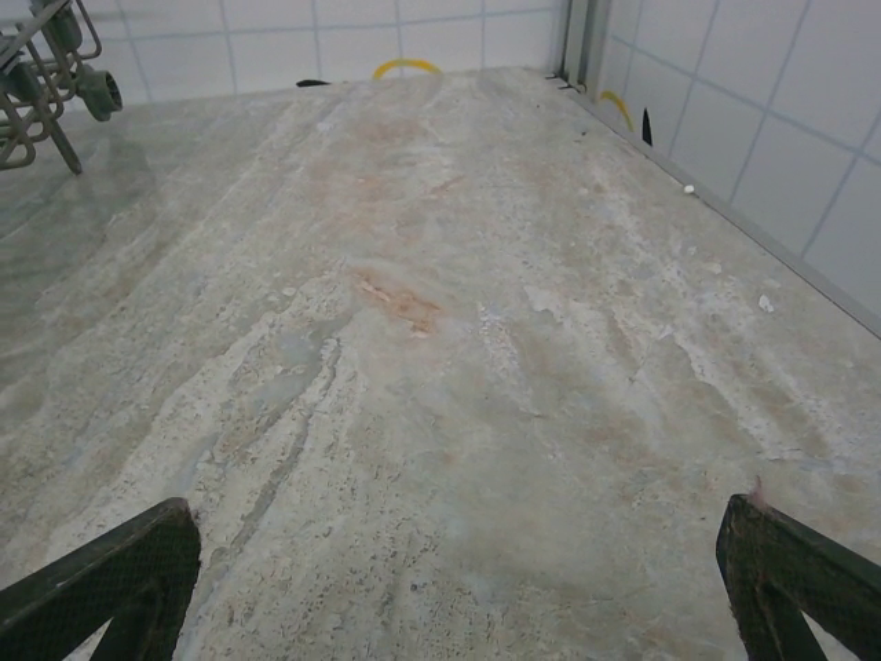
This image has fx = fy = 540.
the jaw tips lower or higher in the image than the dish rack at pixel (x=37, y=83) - Lower.
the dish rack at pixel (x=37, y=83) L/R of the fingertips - Left.
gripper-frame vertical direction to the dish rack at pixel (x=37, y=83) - Up.
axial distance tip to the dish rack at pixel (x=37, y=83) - 215 mm.
